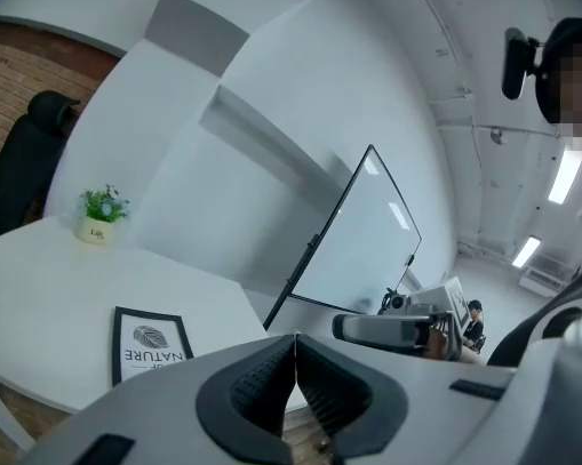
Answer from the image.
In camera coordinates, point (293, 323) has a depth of 1248 mm.
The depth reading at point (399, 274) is 1367 mm.
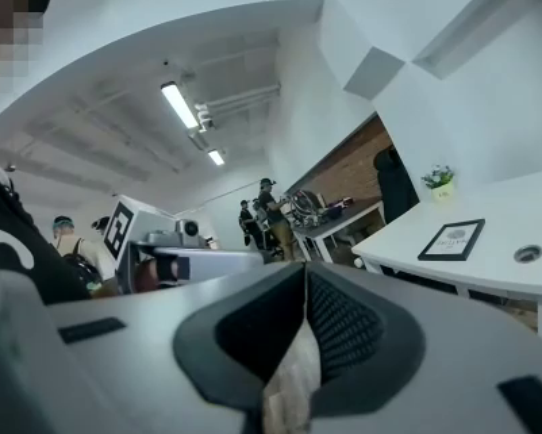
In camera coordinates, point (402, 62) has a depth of 693 mm.
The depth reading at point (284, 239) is 3465 mm.
